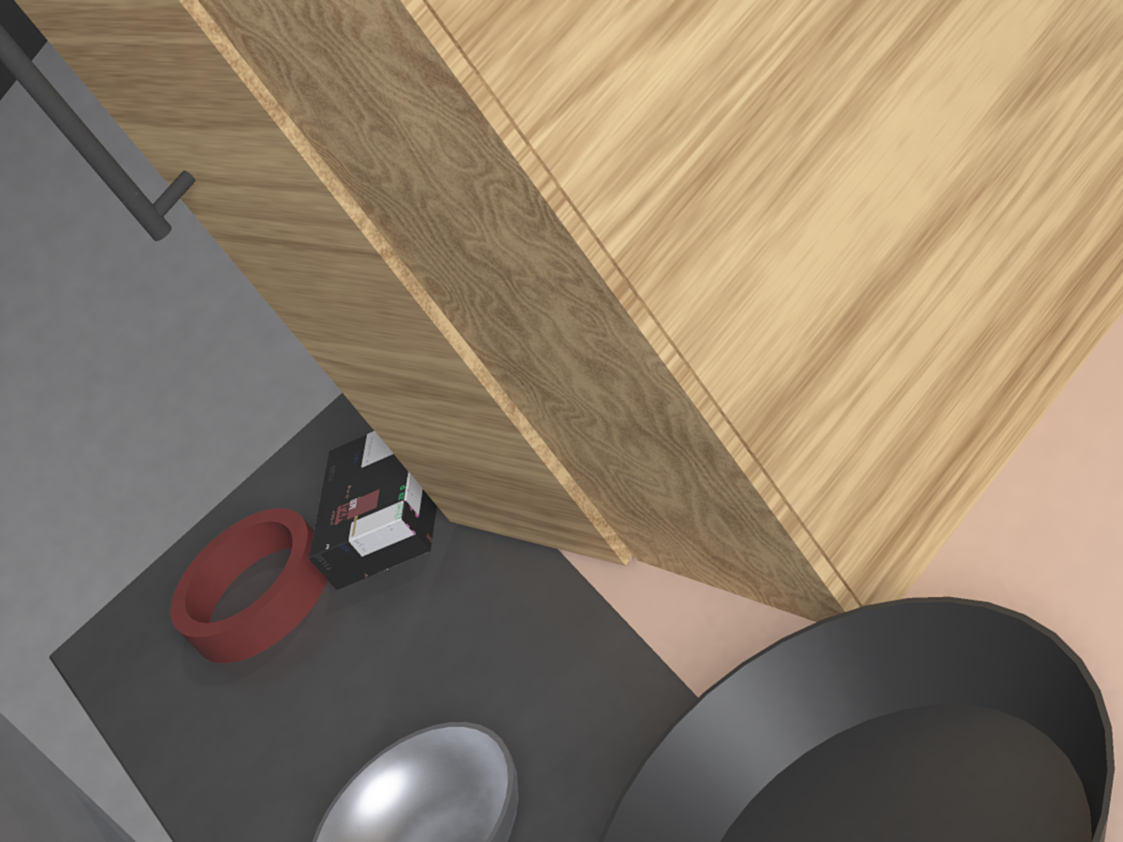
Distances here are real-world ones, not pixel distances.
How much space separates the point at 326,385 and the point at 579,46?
2285mm

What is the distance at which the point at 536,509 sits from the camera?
4.239 feet

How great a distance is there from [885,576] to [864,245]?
0.512 ft

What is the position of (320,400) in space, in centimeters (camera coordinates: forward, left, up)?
(323.0, 31.3, 2.6)

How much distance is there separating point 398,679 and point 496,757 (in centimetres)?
13.6

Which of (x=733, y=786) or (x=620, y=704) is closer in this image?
(x=733, y=786)

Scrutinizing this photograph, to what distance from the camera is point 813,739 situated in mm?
1108

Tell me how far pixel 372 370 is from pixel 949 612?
35.7 centimetres

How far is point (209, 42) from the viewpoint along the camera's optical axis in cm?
108.8

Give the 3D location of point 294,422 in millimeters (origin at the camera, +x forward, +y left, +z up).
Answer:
(3227, 347, -2)

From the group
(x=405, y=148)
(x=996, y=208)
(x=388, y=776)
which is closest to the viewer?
(x=405, y=148)

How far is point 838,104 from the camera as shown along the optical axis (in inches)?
42.35

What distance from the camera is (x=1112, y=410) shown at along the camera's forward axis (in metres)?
1.164

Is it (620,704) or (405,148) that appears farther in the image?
(620,704)

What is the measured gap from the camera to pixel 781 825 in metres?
1.085

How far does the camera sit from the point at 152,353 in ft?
11.780

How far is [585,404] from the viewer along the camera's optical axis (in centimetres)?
115.0

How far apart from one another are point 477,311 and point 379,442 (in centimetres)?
30.9

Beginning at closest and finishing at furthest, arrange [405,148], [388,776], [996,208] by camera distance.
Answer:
[405,148] < [996,208] < [388,776]

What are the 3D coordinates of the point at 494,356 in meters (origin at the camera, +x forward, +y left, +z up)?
(1.182, 0.032, 0.030)

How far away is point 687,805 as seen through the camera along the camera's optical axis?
1.098 meters

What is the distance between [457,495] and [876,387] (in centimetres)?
31.1

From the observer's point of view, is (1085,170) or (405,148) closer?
(405,148)
